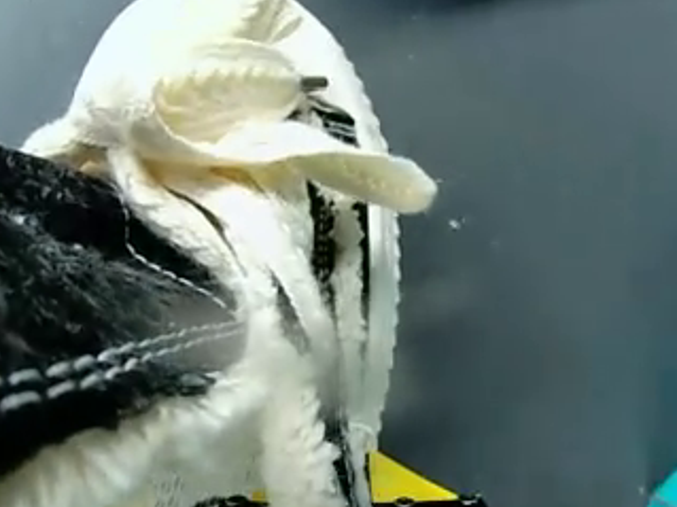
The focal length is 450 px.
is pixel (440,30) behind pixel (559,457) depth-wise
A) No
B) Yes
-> B
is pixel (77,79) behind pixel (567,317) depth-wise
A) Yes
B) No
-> A
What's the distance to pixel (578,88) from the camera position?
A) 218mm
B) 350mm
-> A
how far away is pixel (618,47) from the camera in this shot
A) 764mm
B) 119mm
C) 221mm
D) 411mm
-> C
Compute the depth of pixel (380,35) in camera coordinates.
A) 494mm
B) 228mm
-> B
